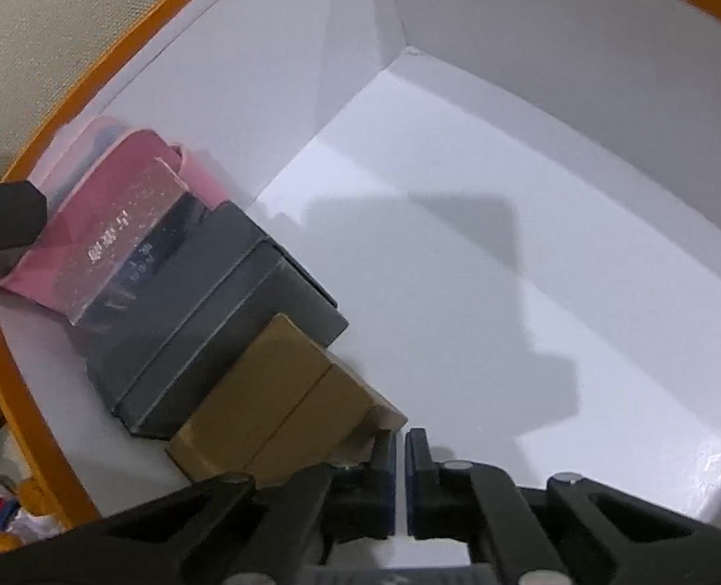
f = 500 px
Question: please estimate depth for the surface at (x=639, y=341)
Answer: 7.7 in

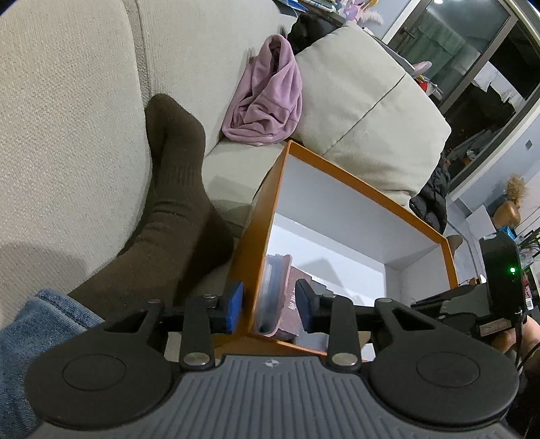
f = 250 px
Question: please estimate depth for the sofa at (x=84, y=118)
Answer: 5.5 in

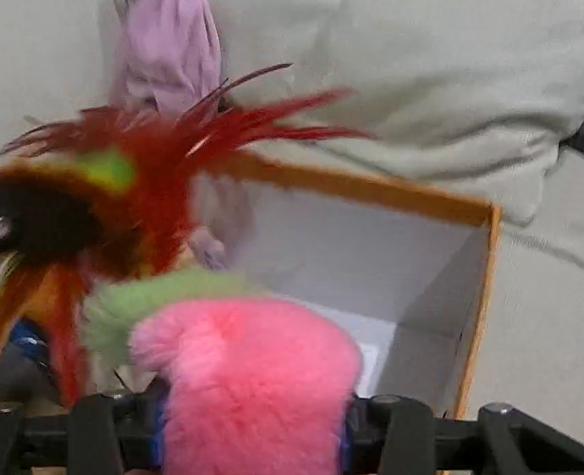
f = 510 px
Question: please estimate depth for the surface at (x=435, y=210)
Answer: 9.6 in

